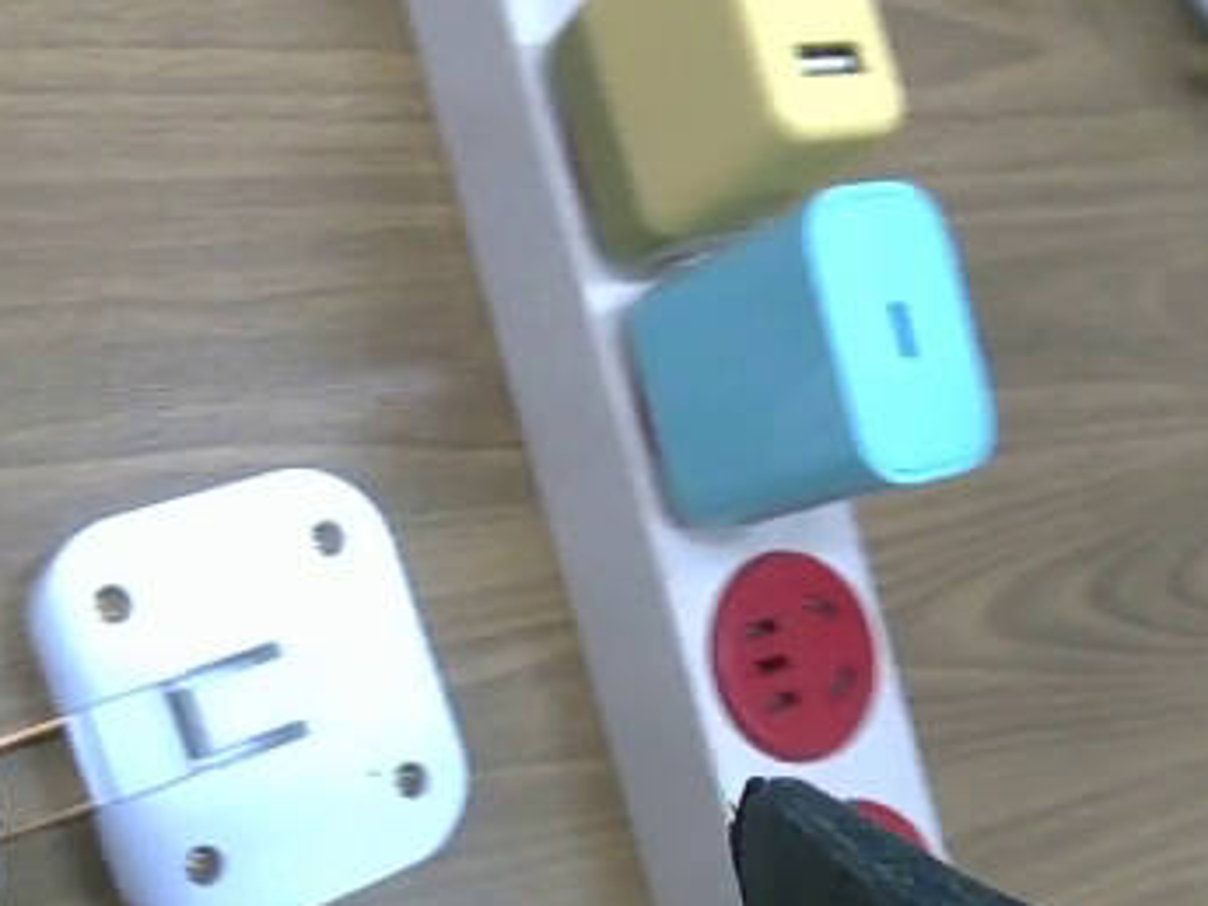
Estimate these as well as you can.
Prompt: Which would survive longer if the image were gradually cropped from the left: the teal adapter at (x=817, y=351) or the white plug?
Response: the teal adapter

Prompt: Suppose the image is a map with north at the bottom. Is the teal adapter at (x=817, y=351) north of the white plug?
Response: no

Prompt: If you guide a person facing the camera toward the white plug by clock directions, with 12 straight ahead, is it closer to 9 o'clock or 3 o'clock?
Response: 3 o'clock

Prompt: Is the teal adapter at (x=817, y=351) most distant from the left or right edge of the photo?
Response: left

